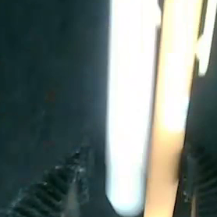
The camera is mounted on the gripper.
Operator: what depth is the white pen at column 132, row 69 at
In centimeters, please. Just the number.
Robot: 10.8
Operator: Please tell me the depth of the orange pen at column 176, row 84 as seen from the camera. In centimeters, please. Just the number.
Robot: 10.7
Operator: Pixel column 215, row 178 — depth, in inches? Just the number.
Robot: 4.1
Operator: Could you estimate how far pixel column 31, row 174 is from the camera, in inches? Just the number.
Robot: 5.3
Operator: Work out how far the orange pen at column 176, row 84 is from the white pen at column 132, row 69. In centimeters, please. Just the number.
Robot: 1.4
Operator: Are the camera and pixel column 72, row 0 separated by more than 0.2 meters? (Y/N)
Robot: N
